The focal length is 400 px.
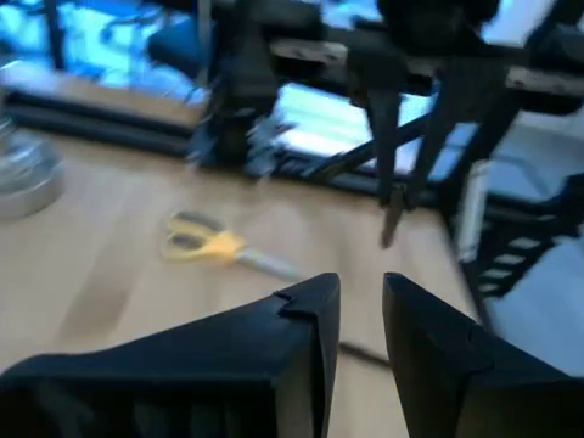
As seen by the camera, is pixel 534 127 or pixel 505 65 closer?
pixel 505 65

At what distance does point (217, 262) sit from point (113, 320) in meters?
0.128

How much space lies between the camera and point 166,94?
0.722m

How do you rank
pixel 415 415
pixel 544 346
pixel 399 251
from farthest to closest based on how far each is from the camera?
pixel 544 346 > pixel 399 251 > pixel 415 415

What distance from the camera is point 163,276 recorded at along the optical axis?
444mm

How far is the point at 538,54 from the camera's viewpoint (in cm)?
19.0

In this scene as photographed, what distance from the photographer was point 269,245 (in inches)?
20.28

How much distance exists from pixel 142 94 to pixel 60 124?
0.551ft

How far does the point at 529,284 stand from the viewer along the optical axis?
73.41 inches

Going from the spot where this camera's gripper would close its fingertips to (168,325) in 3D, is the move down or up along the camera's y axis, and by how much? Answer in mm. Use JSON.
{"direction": "down", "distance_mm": 87}

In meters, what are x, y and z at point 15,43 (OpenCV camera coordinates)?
(-1.553, -0.988, 2.285)

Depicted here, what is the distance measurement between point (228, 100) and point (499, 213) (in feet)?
1.610

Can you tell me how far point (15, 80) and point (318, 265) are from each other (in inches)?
21.84

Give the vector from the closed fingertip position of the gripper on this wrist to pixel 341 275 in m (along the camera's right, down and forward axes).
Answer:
(0.048, 0.053, 0.395)

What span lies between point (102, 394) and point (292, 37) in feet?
0.702

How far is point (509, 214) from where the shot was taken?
2.196 ft

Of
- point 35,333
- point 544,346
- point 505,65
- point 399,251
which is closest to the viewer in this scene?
point 505,65

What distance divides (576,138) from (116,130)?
150.56 inches

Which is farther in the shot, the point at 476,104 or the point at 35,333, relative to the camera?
the point at 35,333

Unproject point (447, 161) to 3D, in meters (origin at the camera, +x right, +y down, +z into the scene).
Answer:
(0.255, -0.095, 0.633)

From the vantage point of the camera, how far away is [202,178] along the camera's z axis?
0.583m

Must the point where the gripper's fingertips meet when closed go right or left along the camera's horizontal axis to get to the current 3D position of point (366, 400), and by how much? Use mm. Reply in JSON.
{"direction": "right", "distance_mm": 59}

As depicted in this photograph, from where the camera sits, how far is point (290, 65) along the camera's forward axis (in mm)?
242

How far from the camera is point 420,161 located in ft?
0.662

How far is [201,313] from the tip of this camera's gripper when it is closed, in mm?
340

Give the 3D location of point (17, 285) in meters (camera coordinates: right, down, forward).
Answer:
(-0.270, 0.066, 0.399)
